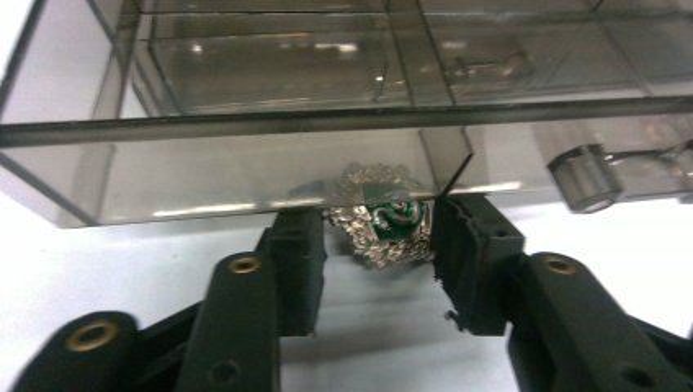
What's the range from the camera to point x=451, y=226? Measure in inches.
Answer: 3.1 inches
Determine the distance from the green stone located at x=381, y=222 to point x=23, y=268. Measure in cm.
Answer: 10.1 centimetres
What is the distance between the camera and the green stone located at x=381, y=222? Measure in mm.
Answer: 92 millimetres
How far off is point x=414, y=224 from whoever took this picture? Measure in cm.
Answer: 9.2 centimetres
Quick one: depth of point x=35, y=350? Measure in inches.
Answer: 3.5 inches
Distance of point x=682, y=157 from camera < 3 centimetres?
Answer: no
